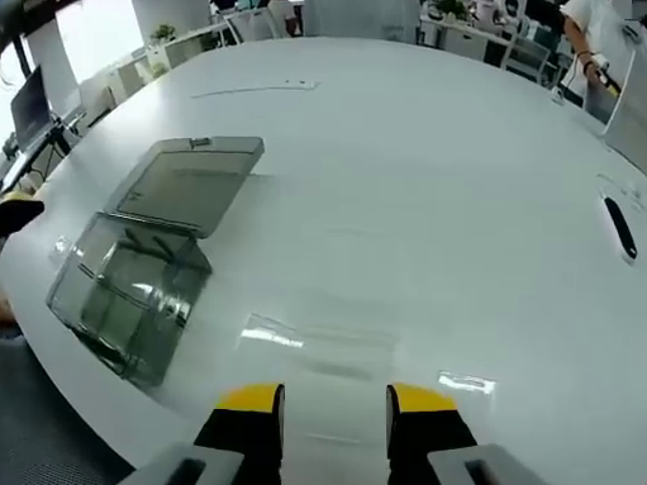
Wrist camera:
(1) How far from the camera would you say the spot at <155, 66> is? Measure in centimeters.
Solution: The distance from the camera to the spot at <155, 66> is 271.7 cm.
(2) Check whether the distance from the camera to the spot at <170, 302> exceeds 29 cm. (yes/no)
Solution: No
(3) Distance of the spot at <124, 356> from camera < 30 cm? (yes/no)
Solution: Yes
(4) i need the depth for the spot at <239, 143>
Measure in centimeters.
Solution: Relative to the camera, the spot at <239, 143> sits at a depth of 24.9 cm.
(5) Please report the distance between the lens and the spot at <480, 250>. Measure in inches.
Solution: The z-distance from the camera to the spot at <480, 250> is 8.2 in.
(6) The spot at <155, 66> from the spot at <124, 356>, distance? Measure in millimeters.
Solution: The distance separating the spot at <155, 66> and the spot at <124, 356> is roughly 4424 mm.
